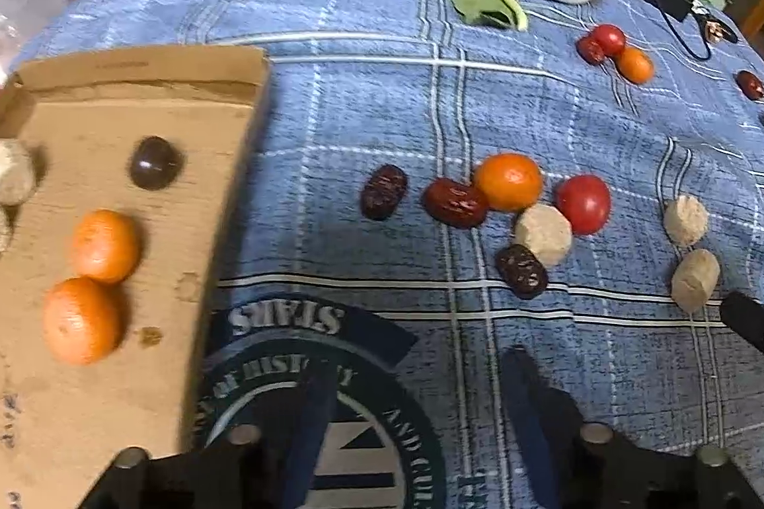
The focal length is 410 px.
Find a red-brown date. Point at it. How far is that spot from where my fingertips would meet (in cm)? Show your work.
Where the fingertips would meet: pixel (419, 354), depth ≈ 13.1 cm
Red-brown date: pixel (456, 204), depth ≈ 18.4 cm
Forward = object depth - fingertip depth = 18.4 - 13.1 = 5.3 cm
Right of the fingertips ≈ 1.7 cm
Down from the fingertips ≈ -5.5 cm
Total distance = √(forward² + right² + down²) = √(5.3² + 1.7² + (-5.5)²) = 7.8 cm
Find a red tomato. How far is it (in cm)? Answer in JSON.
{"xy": [581, 198], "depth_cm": 19.4}
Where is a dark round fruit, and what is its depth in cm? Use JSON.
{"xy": [155, 165], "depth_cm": 16.0}
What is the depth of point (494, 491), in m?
0.146
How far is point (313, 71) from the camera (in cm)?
21.7
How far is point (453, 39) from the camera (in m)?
0.241
